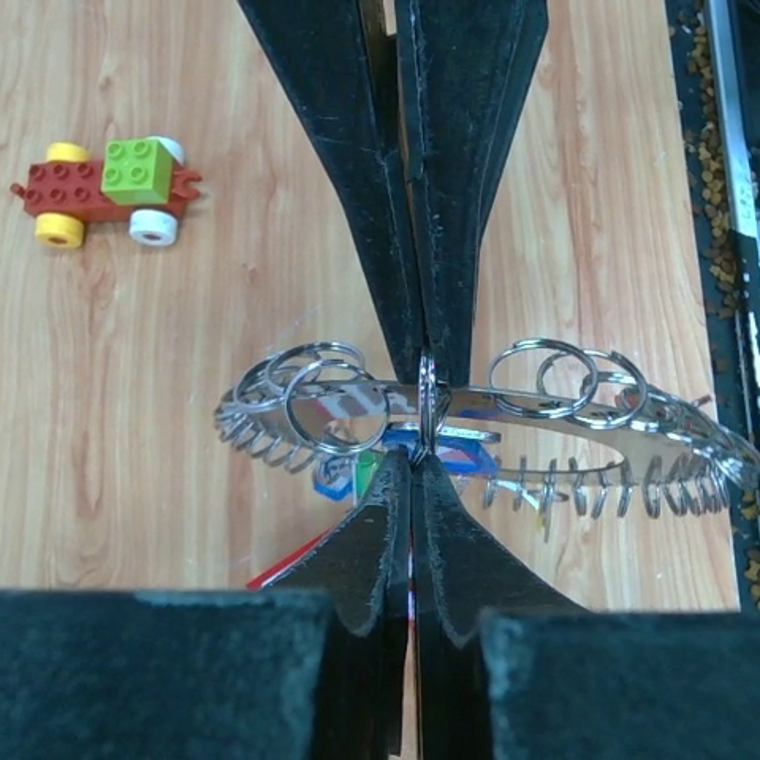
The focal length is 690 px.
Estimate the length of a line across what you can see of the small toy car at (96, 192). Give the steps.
Physical size ≈ 11.7 cm
Edges: (15, 194), (197, 190)
Size in pixels = sqrt((197 - 15)^2 + (194 - 190)^2) = 182 px
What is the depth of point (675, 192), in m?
0.40
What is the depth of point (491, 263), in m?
0.40
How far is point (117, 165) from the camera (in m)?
0.39
